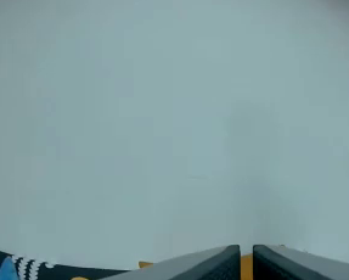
Operator: How far is the surface at column 130, row 33 from me, looking through this camera?
A: 40.3 centimetres
B: 83.4 centimetres
Robot: B
Operator: Compare the depth of the surface at column 95, row 262 and the surface at column 86, row 63; which is closer to the camera?
A: the surface at column 95, row 262
B: the surface at column 86, row 63
Robot: A
Operator: Estimate the camera's range to the surface at column 209, row 128.
A: 73.6 centimetres
B: 125.5 centimetres
Robot: A
Operator: How far back from the lens is the surface at column 171, row 161?
A: 144.4 centimetres
B: 35.5 centimetres
C: 71.6 centimetres
Robot: C
Operator: Quick one: depth of the surface at column 163, row 132?
A: 137.0 centimetres
B: 253.8 centimetres
C: 73.9 centimetres
D: 39.9 centimetres
Robot: C
Operator: Where along the depth axis is the surface at column 122, row 77, counting from the camera?
A: 9.4 centimetres
B: 38.9 centimetres
C: 19.2 centimetres
D: 79.1 centimetres
Robot: D
Operator: From the surface at column 163, row 132, how far is the surface at column 86, row 63?
A: 75.5 centimetres
B: 123.1 centimetres
C: 46.3 centimetres
Robot: C
